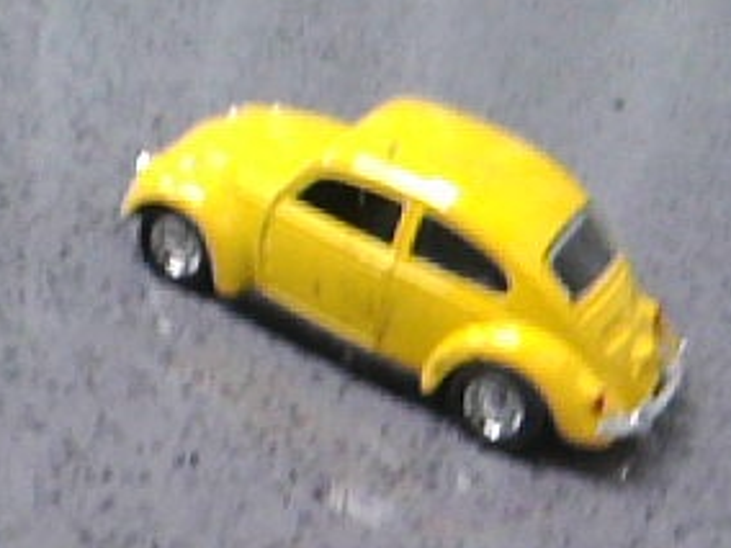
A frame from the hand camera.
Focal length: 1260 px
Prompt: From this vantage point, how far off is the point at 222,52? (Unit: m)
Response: 0.340 metres

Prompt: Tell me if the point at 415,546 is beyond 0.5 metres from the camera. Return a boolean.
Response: false

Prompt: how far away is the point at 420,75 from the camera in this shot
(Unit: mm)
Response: 356 millimetres

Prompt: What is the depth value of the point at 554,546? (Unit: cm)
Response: 20.4 centimetres

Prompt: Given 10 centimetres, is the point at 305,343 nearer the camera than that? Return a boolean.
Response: false

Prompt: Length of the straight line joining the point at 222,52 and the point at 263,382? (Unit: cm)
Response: 13.9 centimetres

